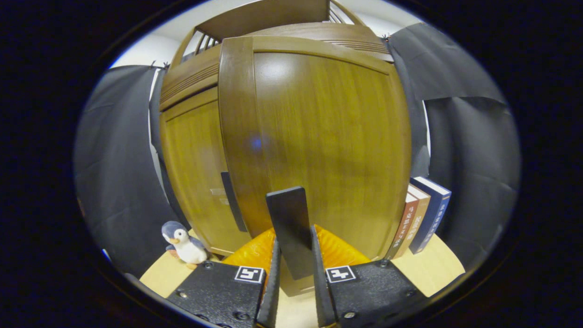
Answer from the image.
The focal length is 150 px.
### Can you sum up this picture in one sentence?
A gripper's black and orange fingers point toward a wooden cabinet, with a plush penguin on the left and a few books on the right.

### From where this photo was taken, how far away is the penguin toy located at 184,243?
35.0 centimeters

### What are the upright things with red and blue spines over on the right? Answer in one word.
Books

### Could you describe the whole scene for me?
This is a fisheye view of a brown wooden cabinet with sliding-style doors and dark vertical handles, one of which is right between the gripper's fingers. A small plush penguin sits to the left and several books stand to the right, on light wooden surfaces. Black sheets hang on both sides of the cabinet.

